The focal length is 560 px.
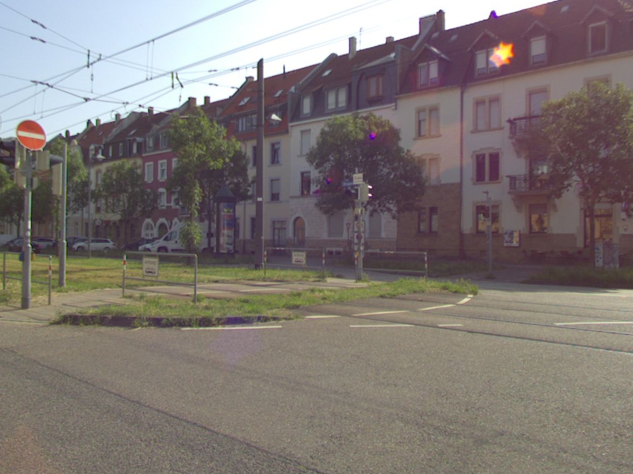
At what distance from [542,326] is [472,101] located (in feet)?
106

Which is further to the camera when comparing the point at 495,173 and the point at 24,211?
the point at 24,211

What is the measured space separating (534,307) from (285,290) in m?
5.79

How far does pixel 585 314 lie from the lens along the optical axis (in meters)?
10.3

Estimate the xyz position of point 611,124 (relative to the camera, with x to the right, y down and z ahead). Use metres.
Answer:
(13.62, -5.10, 27.17)

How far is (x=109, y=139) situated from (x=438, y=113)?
1990 inches

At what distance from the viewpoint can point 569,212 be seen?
114ft

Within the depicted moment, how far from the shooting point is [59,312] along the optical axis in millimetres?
9938

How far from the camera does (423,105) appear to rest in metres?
40.7

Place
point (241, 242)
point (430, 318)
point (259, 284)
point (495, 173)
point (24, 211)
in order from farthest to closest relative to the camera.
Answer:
point (24, 211) → point (241, 242) → point (495, 173) → point (259, 284) → point (430, 318)

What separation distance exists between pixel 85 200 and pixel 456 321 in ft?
198

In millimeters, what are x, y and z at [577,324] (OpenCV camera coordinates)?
(3972, 1286, 8994)

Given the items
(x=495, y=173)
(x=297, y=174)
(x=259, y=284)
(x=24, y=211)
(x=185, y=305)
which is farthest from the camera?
(x=24, y=211)

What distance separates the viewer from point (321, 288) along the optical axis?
14.9m

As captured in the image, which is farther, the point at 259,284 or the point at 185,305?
the point at 259,284

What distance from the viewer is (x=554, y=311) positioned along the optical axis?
10521 mm

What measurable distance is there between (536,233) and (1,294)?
31713mm

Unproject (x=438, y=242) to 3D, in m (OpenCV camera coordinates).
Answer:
(8.39, 0.34, 39.89)

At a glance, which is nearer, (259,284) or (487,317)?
(487,317)

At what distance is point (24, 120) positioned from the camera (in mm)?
10366

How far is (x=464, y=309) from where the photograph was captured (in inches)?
416

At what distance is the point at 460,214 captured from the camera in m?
39.0

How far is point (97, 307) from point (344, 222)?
1409 inches
